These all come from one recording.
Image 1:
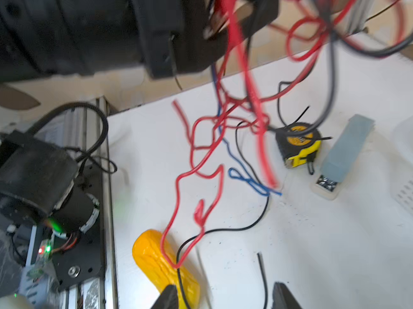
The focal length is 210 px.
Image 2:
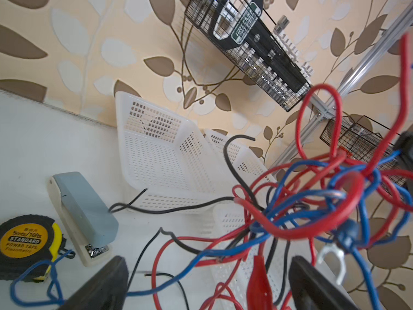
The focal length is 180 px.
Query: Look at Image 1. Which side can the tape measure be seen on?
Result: right
